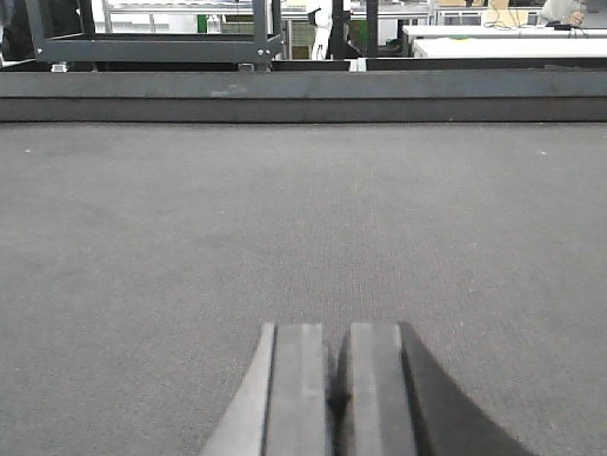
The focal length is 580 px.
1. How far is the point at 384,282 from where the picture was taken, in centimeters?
45.9
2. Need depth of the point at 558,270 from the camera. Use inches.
18.3
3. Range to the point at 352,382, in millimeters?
94
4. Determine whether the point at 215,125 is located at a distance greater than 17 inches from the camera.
yep
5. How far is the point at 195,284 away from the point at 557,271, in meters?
0.289
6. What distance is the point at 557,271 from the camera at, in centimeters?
46.3
